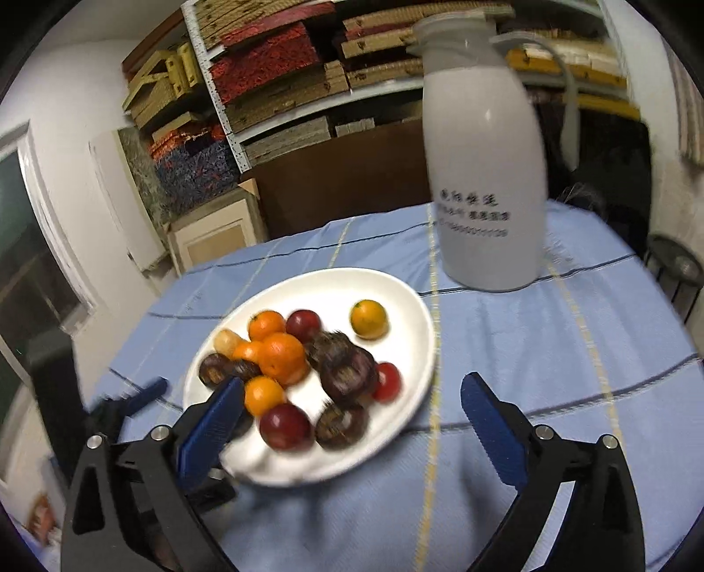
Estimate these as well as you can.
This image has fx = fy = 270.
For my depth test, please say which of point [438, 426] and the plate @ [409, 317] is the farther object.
The plate @ [409, 317].
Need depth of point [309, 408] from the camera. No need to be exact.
224 mm.
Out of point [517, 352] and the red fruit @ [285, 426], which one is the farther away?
Point [517, 352].
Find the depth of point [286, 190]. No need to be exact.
1050 mm.
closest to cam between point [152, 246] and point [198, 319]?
Point [198, 319].
